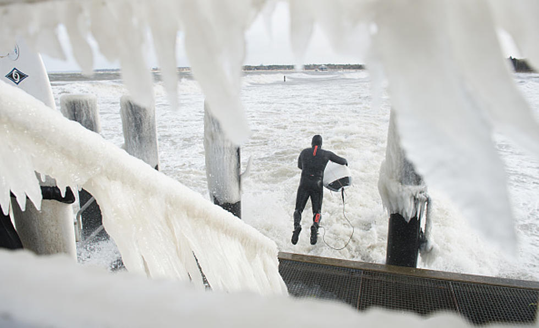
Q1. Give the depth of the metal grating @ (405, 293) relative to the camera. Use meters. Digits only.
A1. 4.68

